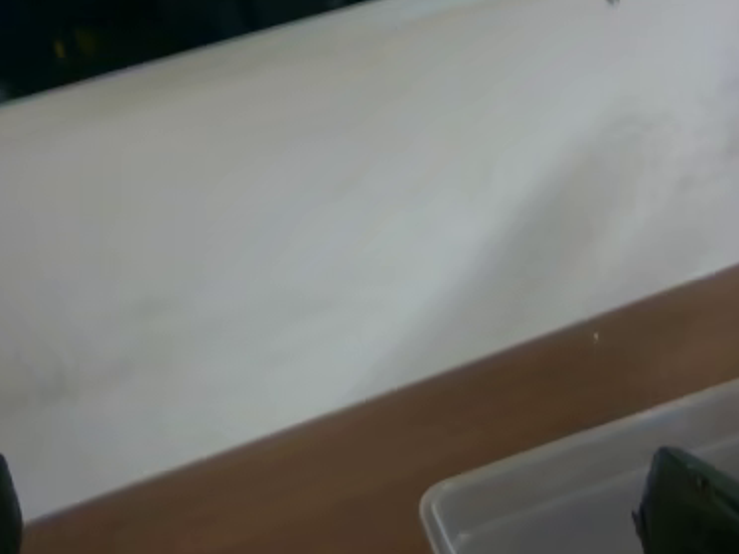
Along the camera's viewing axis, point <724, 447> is 39 cm out.
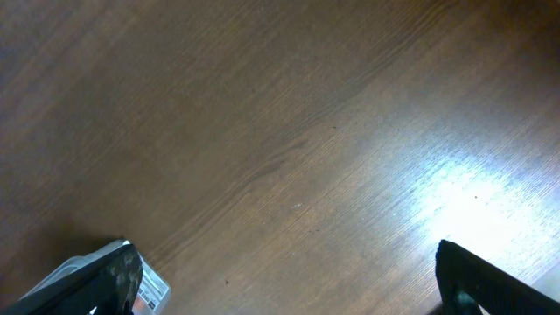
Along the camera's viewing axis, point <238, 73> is 39 cm out.
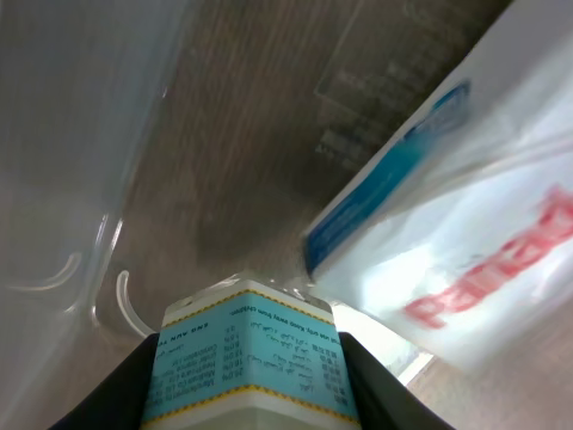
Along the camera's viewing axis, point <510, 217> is 7 cm out.
